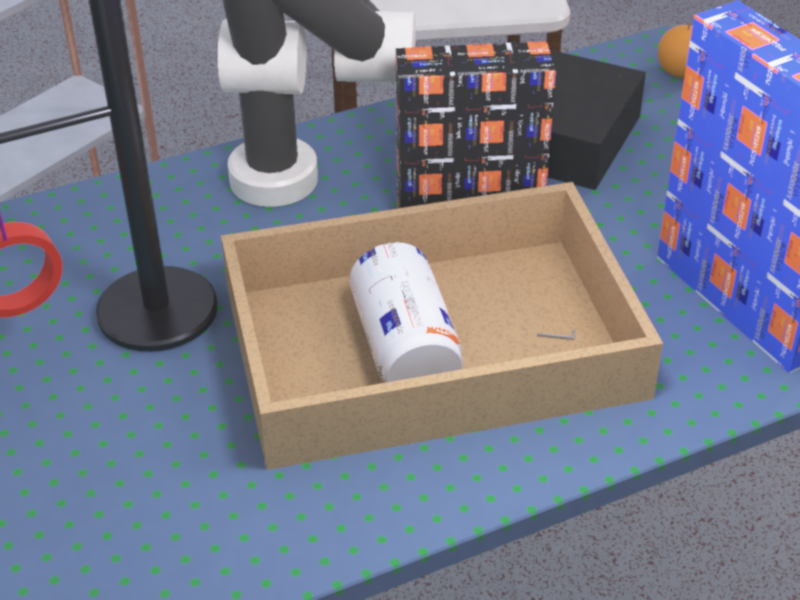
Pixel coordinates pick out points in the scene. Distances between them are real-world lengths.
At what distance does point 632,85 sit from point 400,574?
2.349 feet

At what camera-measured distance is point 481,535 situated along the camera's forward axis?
118.8 cm

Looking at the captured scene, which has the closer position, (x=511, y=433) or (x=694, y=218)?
(x=511, y=433)

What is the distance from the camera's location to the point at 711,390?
51.85 inches

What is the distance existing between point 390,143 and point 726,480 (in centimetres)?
92.9

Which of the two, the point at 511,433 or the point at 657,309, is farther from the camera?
the point at 657,309

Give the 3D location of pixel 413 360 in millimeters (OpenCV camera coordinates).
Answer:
(13, 57, 1260)

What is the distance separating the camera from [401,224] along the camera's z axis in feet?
4.646

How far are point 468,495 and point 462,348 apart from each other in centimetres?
19.0

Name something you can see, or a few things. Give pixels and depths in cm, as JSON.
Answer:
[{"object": "jar", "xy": [404, 314], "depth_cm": 127.6}]

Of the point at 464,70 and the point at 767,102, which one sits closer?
the point at 767,102

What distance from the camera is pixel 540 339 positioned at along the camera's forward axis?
1.369 metres

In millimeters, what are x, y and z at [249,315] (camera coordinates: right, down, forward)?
(-145, 15, 1292)

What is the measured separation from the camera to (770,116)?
1225 mm

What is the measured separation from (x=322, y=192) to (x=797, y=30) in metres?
2.085

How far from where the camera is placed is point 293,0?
4.448 feet

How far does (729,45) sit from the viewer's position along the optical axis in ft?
4.072

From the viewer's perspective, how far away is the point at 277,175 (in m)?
1.529
